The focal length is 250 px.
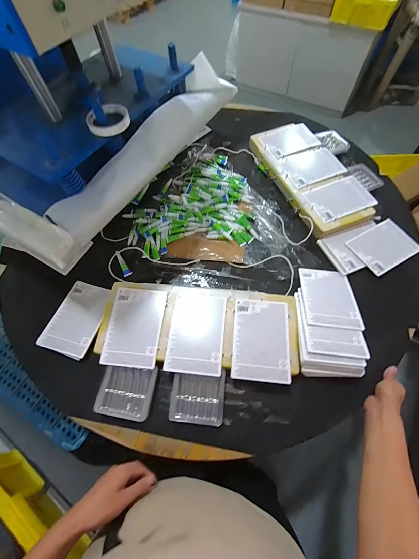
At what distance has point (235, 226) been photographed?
673 mm

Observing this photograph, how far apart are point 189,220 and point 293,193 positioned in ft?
1.01

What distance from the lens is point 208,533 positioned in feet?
1.03

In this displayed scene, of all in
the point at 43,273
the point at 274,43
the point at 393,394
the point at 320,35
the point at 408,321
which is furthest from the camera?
the point at 274,43

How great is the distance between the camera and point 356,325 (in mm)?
517

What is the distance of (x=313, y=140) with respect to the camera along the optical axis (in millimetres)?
782

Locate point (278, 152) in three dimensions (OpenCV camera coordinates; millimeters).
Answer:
(215, -396, 768)

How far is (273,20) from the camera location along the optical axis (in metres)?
1.89

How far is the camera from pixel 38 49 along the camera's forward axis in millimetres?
331

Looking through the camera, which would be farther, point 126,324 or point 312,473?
point 312,473

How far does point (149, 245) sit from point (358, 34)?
2.24m

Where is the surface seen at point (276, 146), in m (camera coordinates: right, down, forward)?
(0.211, -0.420, 0.779)

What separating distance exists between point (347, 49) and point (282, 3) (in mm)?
575

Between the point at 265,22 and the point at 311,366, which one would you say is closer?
the point at 311,366

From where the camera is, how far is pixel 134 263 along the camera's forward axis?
64.7 centimetres

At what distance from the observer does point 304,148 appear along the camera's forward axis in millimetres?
766

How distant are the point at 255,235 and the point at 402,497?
554mm

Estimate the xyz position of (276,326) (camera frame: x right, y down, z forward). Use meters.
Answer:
(0.142, 0.099, 0.527)

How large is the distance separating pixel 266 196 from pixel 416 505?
2.294 feet

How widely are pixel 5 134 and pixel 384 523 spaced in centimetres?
94.8

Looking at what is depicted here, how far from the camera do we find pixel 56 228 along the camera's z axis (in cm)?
50.2

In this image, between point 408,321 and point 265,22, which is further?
point 265,22

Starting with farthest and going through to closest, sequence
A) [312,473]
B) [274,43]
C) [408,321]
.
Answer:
[274,43]
[312,473]
[408,321]
